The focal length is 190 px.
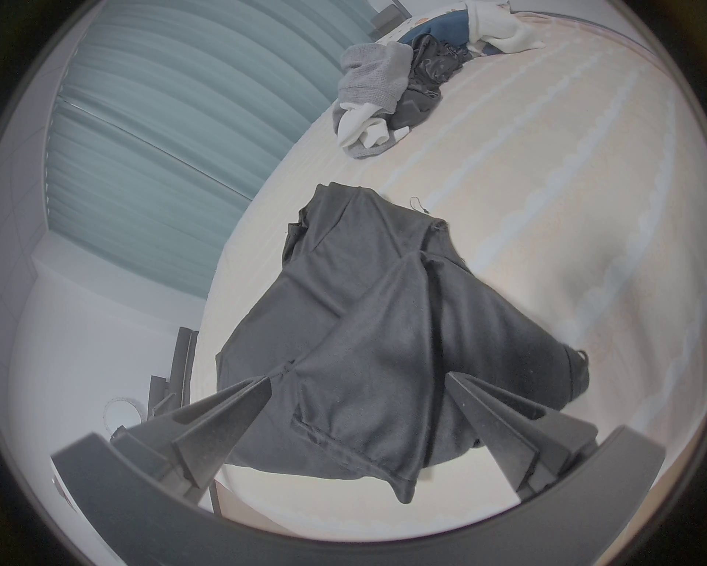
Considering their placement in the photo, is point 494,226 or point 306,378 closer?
point 494,226

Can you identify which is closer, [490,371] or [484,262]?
[490,371]

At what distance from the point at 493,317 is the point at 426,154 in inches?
7.80

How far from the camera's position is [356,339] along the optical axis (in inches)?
6.43

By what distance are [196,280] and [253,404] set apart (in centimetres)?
260.6

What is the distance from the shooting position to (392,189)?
0.21 metres

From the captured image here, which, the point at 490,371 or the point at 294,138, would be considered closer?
the point at 490,371

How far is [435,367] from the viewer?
0.12m

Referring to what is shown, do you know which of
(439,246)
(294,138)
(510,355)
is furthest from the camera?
(294,138)

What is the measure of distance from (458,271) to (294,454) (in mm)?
251

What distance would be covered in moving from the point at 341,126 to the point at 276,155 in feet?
4.34

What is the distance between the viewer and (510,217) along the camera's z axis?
0.11 m

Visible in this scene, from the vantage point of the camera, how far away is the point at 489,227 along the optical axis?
0.12 metres

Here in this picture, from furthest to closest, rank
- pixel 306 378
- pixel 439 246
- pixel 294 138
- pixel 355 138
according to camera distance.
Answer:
pixel 294 138 → pixel 355 138 → pixel 306 378 → pixel 439 246

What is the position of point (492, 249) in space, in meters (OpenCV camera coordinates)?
(0.101, -0.024, 0.119)

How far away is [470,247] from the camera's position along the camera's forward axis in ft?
0.43

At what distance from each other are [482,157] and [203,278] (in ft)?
8.56

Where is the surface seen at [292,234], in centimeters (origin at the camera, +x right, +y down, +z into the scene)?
(-10.2, -8.2, 30.9)

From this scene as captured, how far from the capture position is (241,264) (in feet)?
2.06

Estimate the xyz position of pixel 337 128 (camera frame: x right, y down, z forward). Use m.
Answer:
(-0.033, -0.314, 0.324)

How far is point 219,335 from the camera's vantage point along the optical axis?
1.787 feet

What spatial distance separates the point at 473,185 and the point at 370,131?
18.6 cm

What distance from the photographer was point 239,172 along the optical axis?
1.24m
